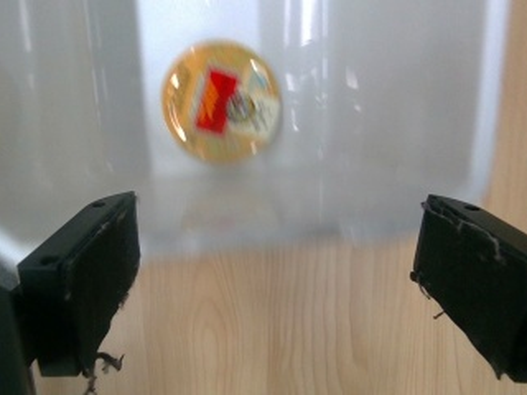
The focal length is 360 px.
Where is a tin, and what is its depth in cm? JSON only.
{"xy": [223, 101], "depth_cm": 22.7}
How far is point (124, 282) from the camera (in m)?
0.088
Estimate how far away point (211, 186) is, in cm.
24.3
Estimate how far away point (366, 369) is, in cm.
29.7
